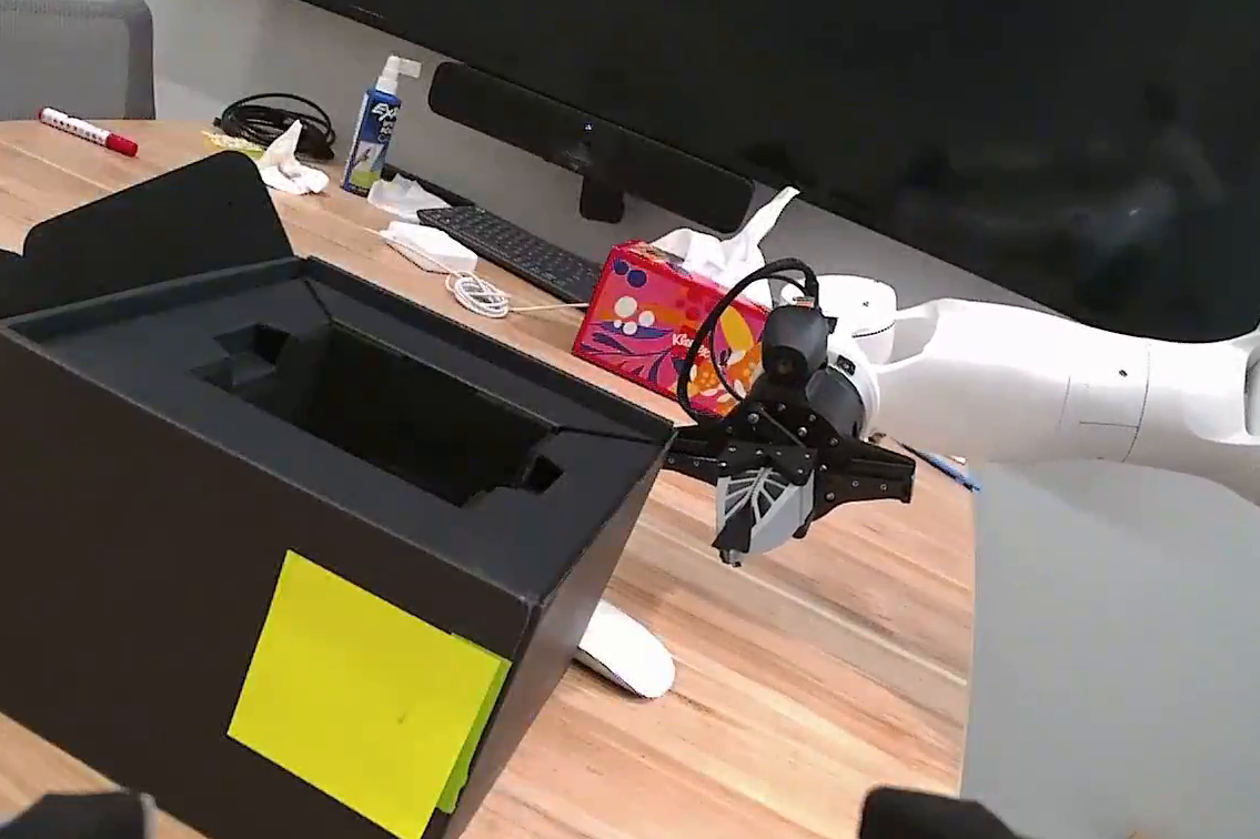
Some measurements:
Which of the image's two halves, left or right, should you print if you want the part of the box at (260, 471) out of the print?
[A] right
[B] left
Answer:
[A] right
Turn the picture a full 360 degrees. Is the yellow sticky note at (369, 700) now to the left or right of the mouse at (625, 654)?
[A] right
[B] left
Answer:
[B] left
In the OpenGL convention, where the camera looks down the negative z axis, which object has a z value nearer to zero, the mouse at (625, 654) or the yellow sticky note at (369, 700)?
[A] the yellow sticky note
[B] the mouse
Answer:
[A] the yellow sticky note
